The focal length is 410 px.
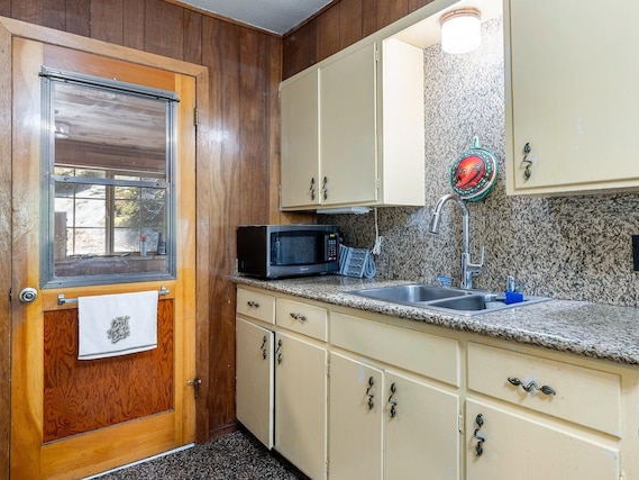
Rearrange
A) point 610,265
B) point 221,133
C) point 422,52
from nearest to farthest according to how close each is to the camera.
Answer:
point 610,265
point 422,52
point 221,133

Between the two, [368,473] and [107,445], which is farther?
[107,445]

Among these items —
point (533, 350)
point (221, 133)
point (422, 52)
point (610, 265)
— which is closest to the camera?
point (533, 350)

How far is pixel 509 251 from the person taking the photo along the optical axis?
1751 millimetres

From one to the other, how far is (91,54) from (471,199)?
199 cm

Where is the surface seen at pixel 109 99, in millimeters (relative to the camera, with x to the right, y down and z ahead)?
(-1077, -720, 2148)

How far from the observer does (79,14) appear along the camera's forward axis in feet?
6.79

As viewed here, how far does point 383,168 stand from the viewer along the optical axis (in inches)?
77.1

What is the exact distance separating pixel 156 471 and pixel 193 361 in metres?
0.56

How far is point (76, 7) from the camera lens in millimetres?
2067

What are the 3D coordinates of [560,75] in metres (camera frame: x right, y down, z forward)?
(0.77, -0.52, 1.31)

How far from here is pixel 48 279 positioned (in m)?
1.98

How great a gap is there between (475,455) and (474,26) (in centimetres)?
159

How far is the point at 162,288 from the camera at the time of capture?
2.26 metres

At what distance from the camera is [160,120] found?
2.29 metres

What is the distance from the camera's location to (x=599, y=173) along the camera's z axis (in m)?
1.23

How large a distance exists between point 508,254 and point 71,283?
2.03 m

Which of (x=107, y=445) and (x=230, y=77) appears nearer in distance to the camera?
(x=107, y=445)

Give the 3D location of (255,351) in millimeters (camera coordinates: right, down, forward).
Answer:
(-349, 607, 2274)

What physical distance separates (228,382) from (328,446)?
91 cm

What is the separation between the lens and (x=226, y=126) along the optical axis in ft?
8.22

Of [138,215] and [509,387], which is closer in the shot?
[509,387]

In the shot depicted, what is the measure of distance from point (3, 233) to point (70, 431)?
3.23 feet
